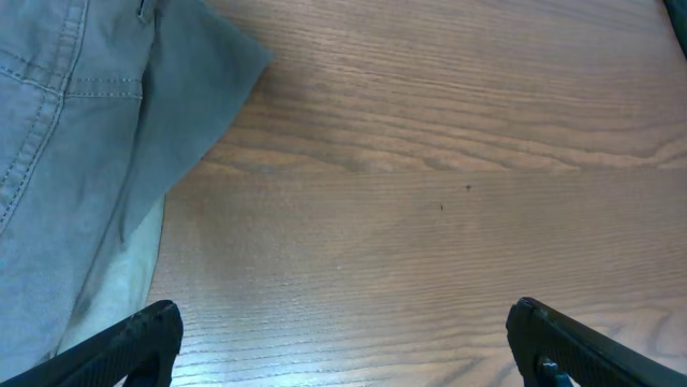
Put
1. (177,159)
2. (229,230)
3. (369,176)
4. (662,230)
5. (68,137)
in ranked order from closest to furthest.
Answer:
(68,137) → (177,159) → (229,230) → (369,176) → (662,230)

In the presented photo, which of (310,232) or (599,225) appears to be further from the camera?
(599,225)

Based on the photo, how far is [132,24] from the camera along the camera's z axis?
0.659 ft

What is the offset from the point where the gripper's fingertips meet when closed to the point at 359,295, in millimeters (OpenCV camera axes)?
(12, 53, 204)

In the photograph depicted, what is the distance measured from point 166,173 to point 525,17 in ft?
1.409

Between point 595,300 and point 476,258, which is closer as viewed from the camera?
point 476,258

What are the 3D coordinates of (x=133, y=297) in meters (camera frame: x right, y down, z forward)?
(-0.141, 0.069, 0.230)

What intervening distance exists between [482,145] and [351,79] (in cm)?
15.4

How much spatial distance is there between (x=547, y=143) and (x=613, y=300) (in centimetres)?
19.6

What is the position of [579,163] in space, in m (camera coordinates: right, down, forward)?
(0.276, -0.035, 0.409)

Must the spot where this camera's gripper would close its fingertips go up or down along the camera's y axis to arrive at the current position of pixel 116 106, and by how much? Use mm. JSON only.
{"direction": "up", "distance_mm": 81}

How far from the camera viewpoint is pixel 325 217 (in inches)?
11.78

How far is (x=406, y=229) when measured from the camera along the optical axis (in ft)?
1.060

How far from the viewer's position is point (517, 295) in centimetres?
35.4

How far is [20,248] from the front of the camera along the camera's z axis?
16.2cm

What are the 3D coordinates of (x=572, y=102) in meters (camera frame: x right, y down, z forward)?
(0.276, -0.111, 0.421)

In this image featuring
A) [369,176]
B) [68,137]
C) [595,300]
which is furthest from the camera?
[595,300]

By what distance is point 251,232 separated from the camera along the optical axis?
27.8 centimetres

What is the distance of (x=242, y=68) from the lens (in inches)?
11.05

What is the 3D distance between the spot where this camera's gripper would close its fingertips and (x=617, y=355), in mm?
60

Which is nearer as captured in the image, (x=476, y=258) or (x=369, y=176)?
(x=369, y=176)

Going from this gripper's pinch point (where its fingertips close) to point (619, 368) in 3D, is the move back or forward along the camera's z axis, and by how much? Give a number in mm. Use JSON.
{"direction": "back", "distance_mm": 36}

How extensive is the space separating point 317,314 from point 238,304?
6.3 centimetres

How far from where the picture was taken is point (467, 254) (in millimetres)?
341

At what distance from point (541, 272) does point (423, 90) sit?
22.9 cm

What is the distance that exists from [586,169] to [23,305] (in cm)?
51.3

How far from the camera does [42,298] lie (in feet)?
0.550
